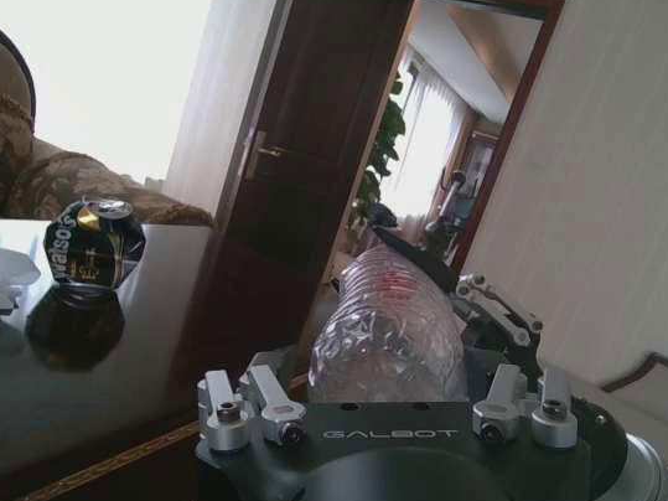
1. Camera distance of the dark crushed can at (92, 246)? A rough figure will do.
54 centimeters
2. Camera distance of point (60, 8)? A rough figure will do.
230 centimeters
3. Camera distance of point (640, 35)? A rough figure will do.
213 centimeters
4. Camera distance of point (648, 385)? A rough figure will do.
217 centimeters
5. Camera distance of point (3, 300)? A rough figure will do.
45 centimeters
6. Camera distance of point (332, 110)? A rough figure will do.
256 centimeters
